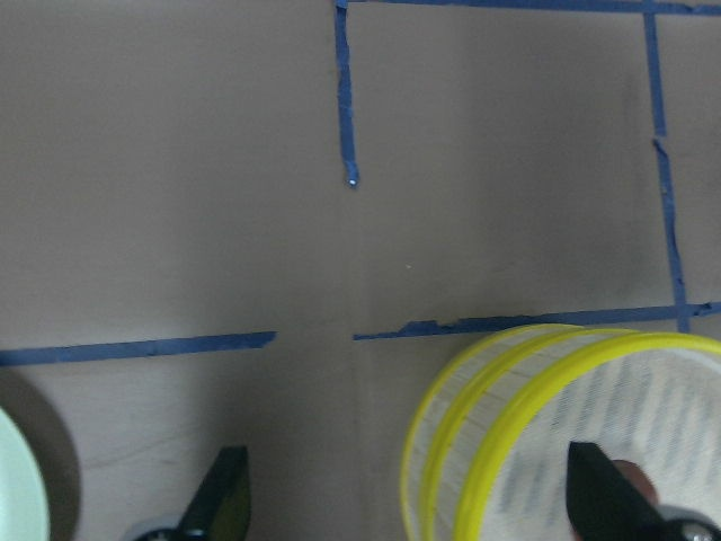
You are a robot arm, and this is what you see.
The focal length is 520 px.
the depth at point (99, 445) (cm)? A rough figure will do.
34

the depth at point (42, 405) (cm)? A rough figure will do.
34

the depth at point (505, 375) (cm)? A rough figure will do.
31

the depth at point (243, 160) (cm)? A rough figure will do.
36

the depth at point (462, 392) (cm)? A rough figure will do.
32

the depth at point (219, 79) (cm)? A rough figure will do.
36

